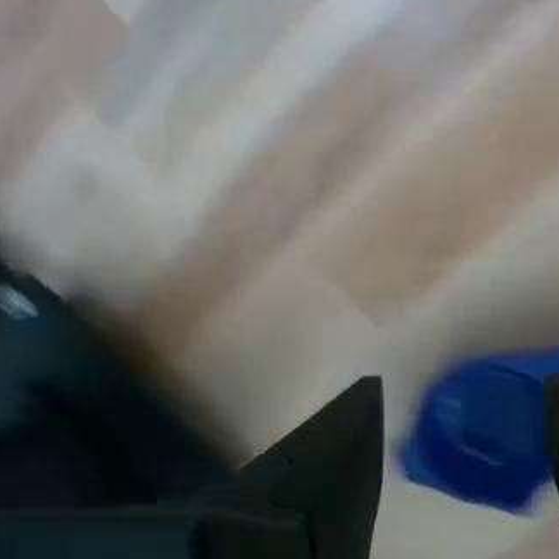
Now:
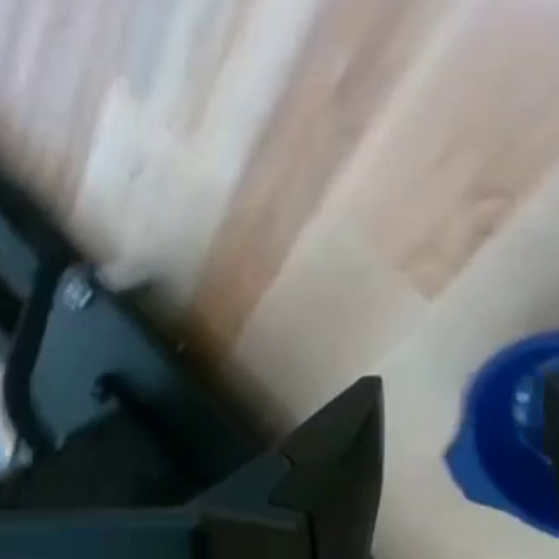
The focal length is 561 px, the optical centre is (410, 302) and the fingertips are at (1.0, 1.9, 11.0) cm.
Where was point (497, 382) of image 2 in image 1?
[435, 392]
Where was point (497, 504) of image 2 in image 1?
[434, 485]
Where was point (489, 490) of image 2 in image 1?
[426, 474]
